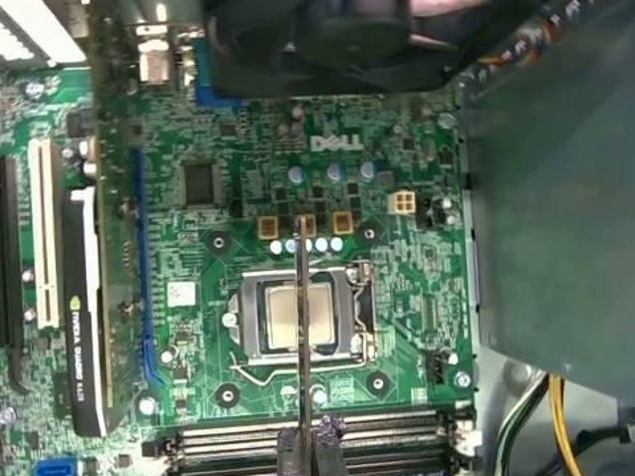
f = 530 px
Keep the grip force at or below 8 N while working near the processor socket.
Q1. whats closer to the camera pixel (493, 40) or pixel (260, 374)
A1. pixel (493, 40)

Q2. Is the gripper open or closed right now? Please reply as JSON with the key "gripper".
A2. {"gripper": "closed"}

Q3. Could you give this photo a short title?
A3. Gripper over a Dell motherboard

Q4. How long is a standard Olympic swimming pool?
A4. A standard Olympic swimming pool is 50 metres long.

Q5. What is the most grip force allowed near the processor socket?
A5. The most grip force allowed there is 8 N.

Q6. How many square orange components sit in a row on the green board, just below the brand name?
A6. There are three square orange components in the row.

